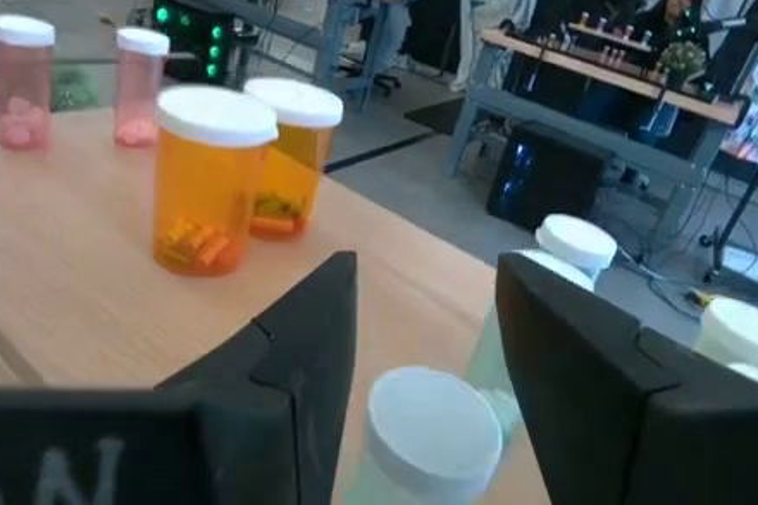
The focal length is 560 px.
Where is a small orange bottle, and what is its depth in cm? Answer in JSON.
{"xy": [219, 126], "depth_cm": 20.2}
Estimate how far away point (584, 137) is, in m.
3.00
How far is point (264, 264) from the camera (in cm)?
24.1
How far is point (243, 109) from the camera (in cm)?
22.1
